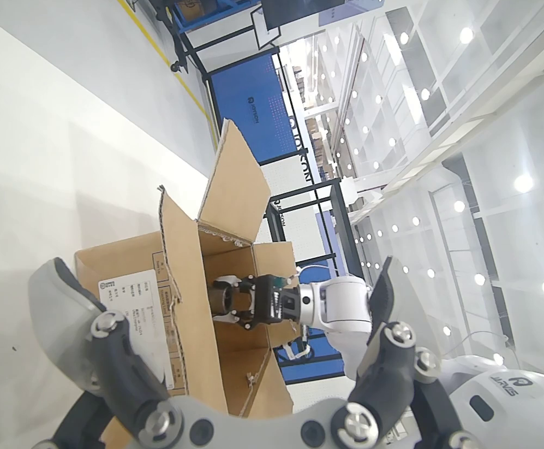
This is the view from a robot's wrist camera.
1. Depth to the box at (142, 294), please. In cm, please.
24.8
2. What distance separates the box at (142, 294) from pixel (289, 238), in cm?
318.5
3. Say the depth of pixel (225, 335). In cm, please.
54.9
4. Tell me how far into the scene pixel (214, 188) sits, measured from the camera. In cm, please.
29.6
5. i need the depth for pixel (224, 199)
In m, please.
0.331
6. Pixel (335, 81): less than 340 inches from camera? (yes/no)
Yes
